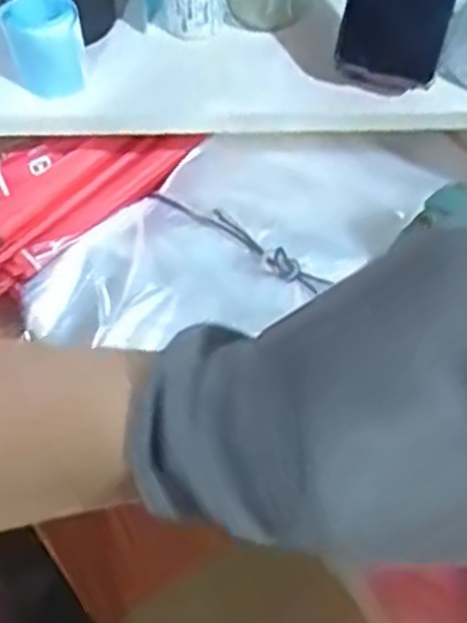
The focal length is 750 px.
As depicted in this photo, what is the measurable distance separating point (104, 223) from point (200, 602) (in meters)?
0.31

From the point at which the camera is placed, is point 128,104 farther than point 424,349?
Yes

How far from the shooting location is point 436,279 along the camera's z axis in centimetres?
14.9

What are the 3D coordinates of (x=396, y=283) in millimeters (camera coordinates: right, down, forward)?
(34, -6, 156)

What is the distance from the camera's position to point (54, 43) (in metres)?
0.57

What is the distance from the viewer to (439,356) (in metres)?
0.15

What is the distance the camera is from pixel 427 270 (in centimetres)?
15.1

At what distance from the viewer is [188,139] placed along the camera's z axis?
64.3 centimetres

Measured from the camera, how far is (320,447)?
154 mm

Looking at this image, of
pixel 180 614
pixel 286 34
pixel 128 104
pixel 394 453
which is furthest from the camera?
pixel 286 34

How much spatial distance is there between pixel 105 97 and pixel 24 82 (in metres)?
0.07

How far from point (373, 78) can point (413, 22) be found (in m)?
0.05

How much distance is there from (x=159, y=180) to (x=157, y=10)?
0.475 feet

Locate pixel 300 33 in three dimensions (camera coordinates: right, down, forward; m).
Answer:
(0.057, -0.235, 0.662)

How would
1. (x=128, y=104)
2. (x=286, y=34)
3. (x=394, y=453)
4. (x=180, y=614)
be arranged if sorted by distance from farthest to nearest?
(x=286, y=34) → (x=128, y=104) → (x=180, y=614) → (x=394, y=453)

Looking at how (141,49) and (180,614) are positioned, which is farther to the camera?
(141,49)

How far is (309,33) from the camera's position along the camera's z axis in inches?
26.15

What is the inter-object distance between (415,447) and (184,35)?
1.839ft

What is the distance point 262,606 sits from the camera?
48.6 centimetres

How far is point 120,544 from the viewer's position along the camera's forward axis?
1.799 feet

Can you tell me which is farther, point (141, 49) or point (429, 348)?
point (141, 49)

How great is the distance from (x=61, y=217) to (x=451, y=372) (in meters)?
0.53

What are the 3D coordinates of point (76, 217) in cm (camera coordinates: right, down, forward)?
(-12.9, -7.6, 63.4)
